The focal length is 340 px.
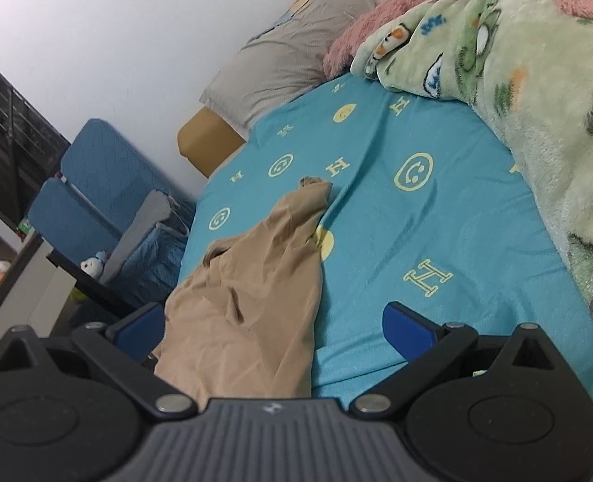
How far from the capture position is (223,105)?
43.13 inches

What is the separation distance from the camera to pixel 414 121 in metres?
0.554

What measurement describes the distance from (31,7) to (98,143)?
768 mm

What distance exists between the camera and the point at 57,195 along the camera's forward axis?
1393mm

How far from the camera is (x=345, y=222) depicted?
50.3 cm

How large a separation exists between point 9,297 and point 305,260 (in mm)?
775

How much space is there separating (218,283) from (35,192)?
168.6 cm

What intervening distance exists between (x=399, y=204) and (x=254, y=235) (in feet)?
0.784

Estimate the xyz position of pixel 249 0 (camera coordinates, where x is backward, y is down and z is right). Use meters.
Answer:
(-1.024, -0.887, -0.162)

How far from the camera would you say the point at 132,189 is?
4.640 feet

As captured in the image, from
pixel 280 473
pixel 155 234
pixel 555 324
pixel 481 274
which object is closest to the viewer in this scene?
pixel 280 473

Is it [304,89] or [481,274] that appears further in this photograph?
[304,89]

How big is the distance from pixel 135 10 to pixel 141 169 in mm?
700

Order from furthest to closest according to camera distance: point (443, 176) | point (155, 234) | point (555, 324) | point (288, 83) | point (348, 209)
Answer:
point (155, 234) → point (288, 83) → point (348, 209) → point (443, 176) → point (555, 324)

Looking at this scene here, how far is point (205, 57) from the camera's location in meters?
1.141

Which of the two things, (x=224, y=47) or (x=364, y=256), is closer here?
(x=364, y=256)

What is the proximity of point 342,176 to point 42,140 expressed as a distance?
1654 mm

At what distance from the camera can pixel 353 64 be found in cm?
72.2

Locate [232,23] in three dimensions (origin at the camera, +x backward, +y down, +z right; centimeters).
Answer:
(-107.0, -81.3, -22.8)

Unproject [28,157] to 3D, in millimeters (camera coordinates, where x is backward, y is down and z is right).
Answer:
(-1426, -451, -1491)

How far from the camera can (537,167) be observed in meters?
0.231

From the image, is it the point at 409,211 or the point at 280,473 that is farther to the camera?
the point at 409,211

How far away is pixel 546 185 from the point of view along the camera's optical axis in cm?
22.2
